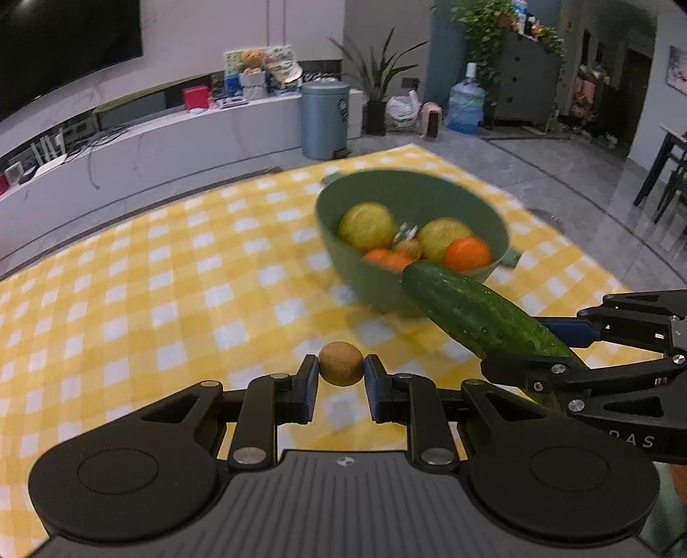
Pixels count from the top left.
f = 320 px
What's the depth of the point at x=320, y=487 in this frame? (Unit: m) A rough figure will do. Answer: 0.05
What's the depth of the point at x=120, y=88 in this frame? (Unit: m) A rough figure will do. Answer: 1.10
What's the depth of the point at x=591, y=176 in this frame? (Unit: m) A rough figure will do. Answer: 1.88
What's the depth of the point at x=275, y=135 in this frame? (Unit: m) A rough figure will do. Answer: 1.56
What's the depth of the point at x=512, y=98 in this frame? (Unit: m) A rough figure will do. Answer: 2.17
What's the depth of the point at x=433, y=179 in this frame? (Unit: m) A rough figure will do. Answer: 0.36
